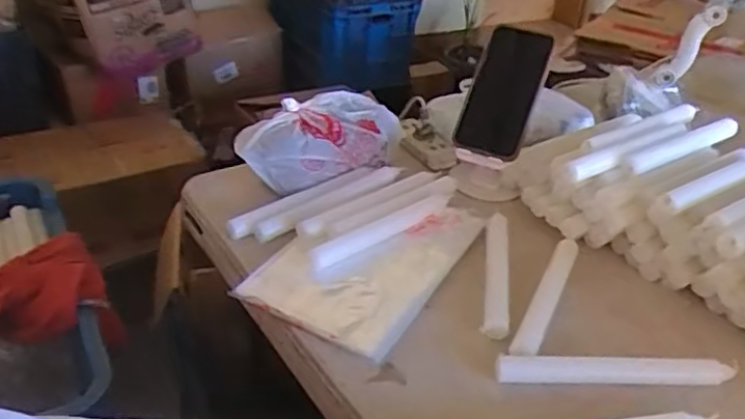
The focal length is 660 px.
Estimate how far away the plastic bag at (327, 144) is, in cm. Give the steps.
Endpoints: (240, 158), (393, 112)
Actual span ≈ 18.7 cm
Apparent span = sqrt((393 - 240)^2 + (158 - 112)^2) = 160 px
Distance = focal length * actual span / apparent span = 660 * 18.7 / 160 = 77.1 cm
